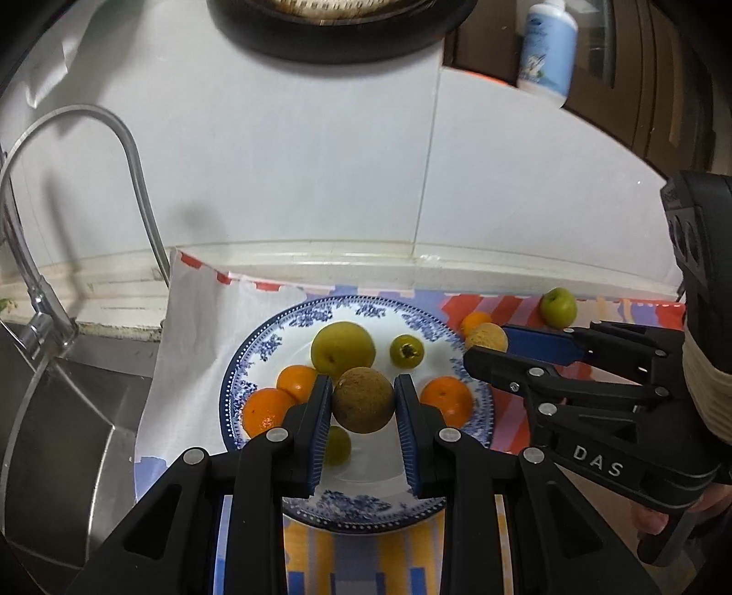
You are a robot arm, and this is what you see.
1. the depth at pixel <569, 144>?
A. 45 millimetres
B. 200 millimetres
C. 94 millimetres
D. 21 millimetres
B
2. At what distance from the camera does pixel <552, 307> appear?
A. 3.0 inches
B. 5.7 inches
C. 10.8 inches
C
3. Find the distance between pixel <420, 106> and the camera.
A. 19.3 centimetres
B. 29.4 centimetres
A
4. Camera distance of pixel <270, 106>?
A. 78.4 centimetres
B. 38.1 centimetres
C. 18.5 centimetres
C
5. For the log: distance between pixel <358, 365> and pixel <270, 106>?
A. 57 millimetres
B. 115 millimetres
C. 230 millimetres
C
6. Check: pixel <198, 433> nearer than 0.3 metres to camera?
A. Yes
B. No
A
